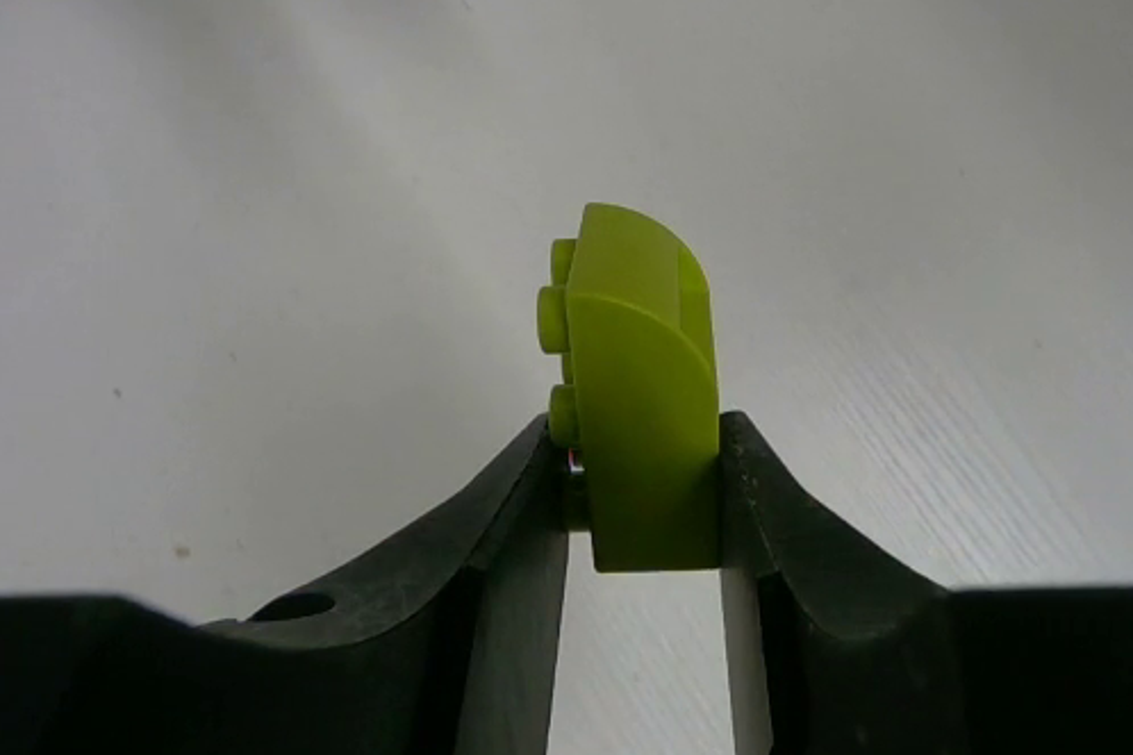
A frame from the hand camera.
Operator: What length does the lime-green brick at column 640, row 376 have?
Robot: 0.055 m
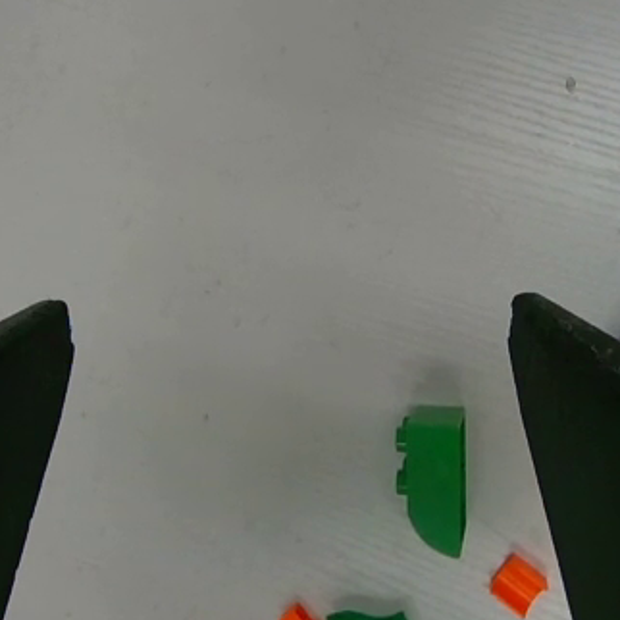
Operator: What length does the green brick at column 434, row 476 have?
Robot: 0.051 m
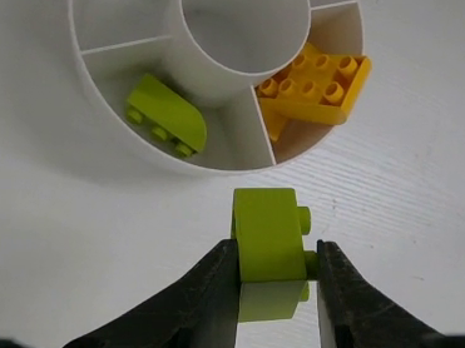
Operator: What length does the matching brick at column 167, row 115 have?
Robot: 0.046 m
